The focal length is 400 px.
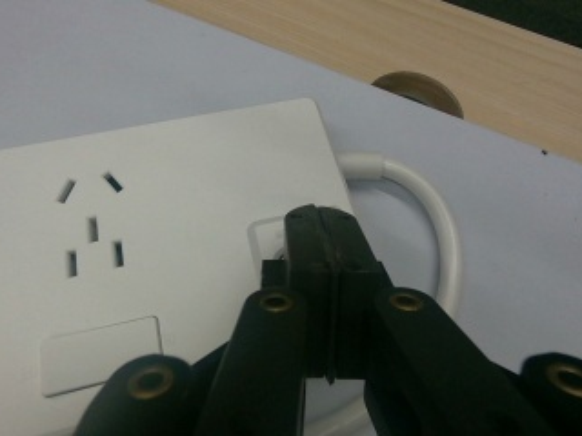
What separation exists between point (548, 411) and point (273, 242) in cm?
7.4

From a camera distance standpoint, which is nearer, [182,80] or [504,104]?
[182,80]

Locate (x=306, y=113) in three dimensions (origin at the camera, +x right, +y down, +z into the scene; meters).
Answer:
(0.005, -0.036, 0.136)

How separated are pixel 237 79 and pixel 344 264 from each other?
12.1 cm

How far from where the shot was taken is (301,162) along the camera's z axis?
128mm

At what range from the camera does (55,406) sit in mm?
95

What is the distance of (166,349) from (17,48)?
0.158 meters

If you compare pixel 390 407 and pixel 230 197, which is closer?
pixel 390 407

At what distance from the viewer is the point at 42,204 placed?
11.6 cm

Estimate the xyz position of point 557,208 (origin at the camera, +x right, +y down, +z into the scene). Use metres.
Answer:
(0.102, -0.004, 0.154)

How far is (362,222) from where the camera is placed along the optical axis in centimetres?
14.7

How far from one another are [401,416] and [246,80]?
0.480ft

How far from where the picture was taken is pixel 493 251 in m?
0.145

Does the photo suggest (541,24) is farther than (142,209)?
Yes

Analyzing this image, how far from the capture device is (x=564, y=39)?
45.33 inches

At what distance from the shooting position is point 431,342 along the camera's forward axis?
63 millimetres

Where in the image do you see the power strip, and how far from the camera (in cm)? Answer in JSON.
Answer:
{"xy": [122, 273], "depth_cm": 10.9}

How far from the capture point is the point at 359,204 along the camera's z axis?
0.150 m
